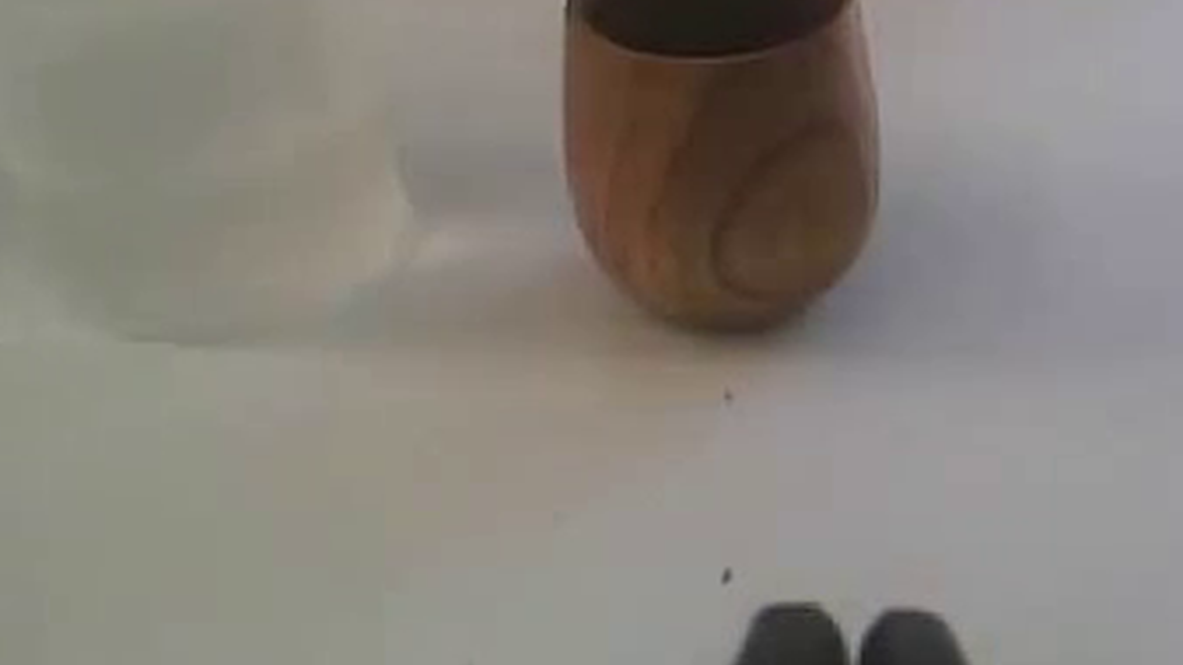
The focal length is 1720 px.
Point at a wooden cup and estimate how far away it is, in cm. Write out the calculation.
Location: (715, 120)
Edge pixels: (565, 133), (876, 133)
Size in the image = 876 − 565 = 311 px
Actual size ≈ 7.9 cm
Distance from the camera = focal length × actual size ÷ size in the image = 1720 × 7.9 ÷ 311 = 43.7 cm
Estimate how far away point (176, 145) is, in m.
0.426
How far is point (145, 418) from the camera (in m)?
0.438
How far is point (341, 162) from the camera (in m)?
0.458
